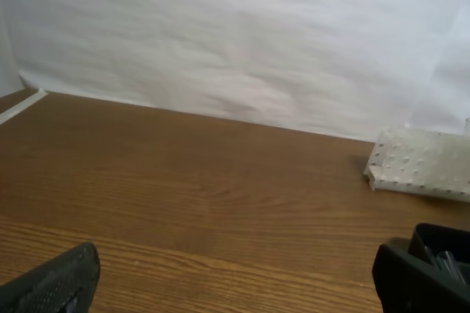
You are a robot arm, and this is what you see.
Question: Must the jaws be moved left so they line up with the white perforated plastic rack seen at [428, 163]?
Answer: no

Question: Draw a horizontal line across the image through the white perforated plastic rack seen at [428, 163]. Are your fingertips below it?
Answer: Yes.

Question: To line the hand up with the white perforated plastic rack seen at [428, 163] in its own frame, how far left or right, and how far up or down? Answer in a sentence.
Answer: Aligning the claw with the white perforated plastic rack seen at [428, 163] in the tool frame takes 27.8 cm right and 12.7 cm down.

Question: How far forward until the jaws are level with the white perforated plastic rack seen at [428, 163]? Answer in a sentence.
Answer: The approach-axis offset between the TCP and the white perforated plastic rack seen at [428, 163] is 32.8 cm.

